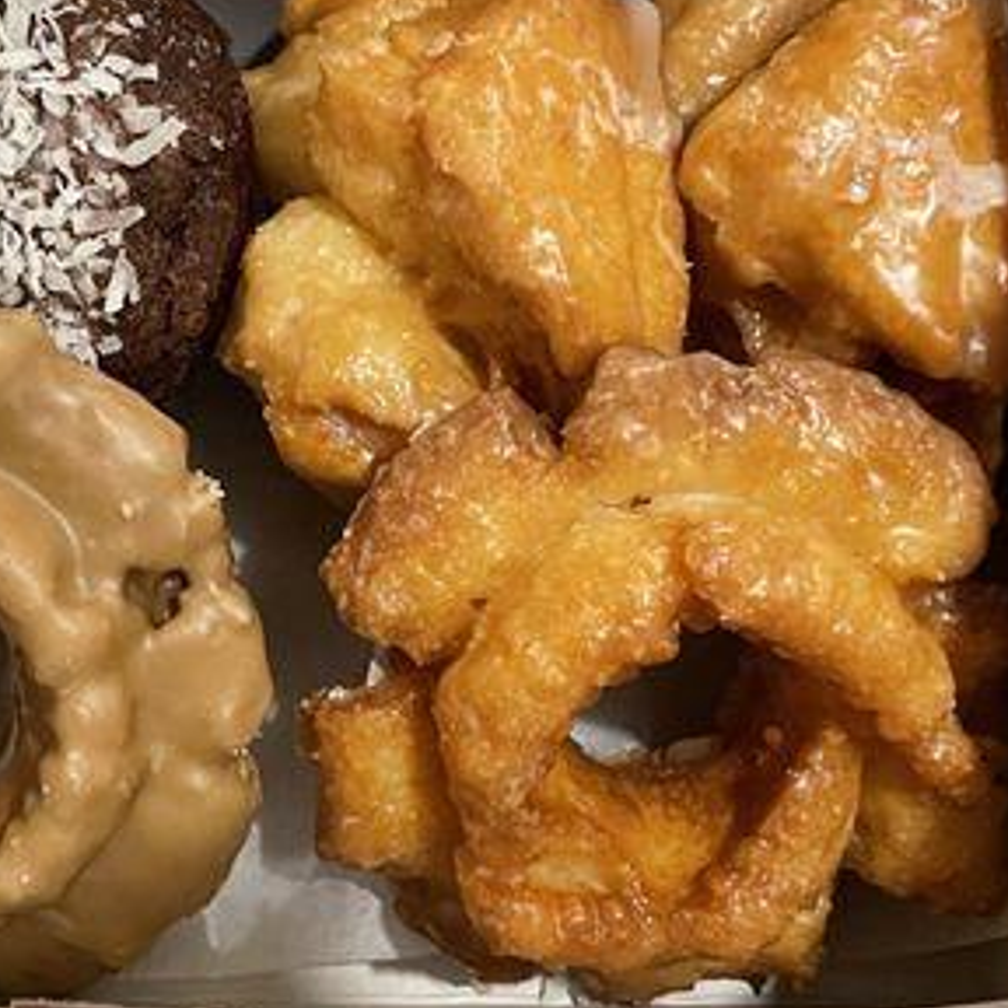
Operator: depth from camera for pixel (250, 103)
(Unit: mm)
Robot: Roughly 539 millimeters.
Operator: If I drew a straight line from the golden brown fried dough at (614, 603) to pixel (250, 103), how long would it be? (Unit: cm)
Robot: I get 10.8 centimeters.
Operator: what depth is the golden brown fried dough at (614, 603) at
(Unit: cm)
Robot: About 47.9 centimeters from the camera.
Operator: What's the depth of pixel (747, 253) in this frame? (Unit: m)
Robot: I'd say 0.509 meters.
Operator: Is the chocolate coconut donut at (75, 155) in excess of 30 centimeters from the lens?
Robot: yes
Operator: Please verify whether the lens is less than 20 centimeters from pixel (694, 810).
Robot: no
